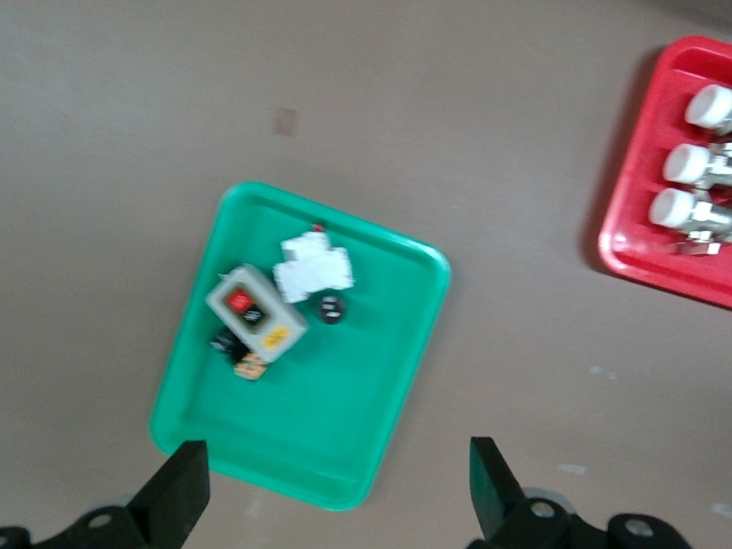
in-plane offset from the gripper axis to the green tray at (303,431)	7.0 centimetres to the left, 15.3 centimetres down
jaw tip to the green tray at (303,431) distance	39.5 centimetres
